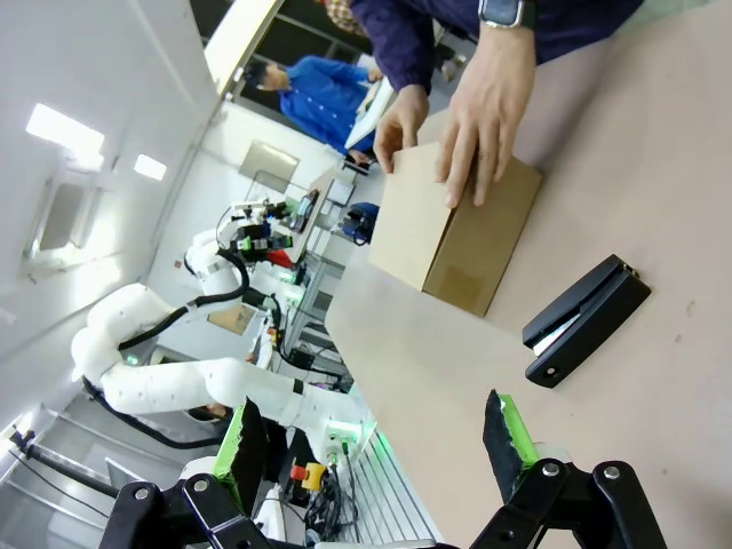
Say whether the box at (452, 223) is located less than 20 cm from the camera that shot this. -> nope
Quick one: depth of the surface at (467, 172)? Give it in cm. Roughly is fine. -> 40 cm
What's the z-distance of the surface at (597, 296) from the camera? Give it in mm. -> 279 mm
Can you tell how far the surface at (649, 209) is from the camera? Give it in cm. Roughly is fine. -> 28 cm
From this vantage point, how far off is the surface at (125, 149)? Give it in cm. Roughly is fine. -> 318 cm
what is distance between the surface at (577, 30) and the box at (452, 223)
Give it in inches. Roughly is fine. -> 14 in
